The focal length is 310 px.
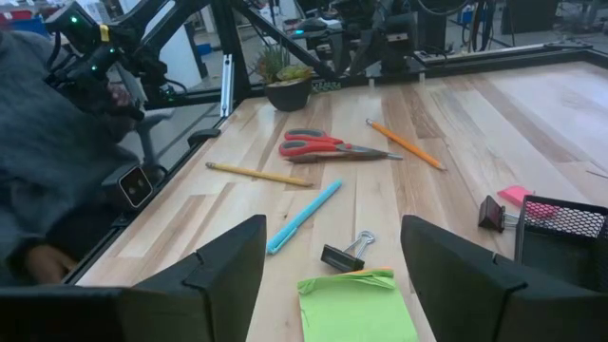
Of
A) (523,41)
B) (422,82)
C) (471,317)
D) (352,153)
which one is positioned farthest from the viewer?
(523,41)

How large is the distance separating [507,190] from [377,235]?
0.148 m

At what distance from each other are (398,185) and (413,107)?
0.810 feet

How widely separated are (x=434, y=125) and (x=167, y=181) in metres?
0.418

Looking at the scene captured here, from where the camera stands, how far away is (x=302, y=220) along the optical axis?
12.88 inches

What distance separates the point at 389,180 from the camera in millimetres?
370

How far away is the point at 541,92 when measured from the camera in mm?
519

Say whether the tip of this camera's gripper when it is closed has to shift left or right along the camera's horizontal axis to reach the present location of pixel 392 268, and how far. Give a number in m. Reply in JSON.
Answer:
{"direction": "right", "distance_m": 0.064}

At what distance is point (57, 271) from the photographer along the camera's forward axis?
33.7 cm

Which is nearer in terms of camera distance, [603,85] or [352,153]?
[352,153]

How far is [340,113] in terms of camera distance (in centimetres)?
58.6

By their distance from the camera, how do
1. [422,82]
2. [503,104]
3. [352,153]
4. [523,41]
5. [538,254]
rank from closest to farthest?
[538,254], [352,153], [503,104], [422,82], [523,41]

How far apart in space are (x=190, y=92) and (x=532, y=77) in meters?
0.784

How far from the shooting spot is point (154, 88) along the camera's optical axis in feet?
2.634

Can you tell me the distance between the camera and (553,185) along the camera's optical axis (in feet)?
1.033

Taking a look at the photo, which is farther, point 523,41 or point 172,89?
point 523,41

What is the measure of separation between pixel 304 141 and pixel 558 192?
0.315 m

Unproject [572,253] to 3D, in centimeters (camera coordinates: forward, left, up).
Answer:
(24.0, -21.2, -6.5)

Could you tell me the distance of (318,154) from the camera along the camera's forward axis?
45.4 cm

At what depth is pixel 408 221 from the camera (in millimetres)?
100

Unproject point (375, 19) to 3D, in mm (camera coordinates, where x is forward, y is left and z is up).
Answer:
(507, -117, 253)

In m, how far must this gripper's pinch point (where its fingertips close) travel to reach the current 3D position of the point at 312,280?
0.151

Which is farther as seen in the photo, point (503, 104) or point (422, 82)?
point (422, 82)

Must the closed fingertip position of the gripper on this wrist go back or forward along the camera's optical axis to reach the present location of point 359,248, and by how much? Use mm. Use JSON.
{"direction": "forward", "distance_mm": 177}

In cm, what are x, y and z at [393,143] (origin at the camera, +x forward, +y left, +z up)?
(44.8, -13.0, 4.0)

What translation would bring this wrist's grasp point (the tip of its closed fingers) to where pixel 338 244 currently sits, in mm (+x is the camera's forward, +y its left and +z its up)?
(186, -22, -52)

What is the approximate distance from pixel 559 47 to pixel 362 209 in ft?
2.148
